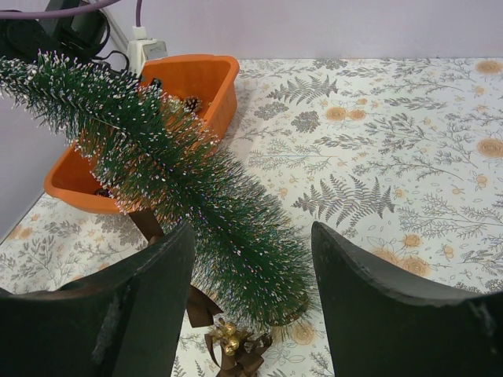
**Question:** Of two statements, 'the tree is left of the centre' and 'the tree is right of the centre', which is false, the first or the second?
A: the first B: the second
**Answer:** B: the second

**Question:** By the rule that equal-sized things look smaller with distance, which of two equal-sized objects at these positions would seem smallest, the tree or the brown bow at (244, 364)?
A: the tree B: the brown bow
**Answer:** B: the brown bow

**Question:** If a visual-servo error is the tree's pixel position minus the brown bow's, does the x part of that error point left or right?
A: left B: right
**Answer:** A: left

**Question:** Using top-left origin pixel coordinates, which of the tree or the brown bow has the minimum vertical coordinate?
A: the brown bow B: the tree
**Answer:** B: the tree

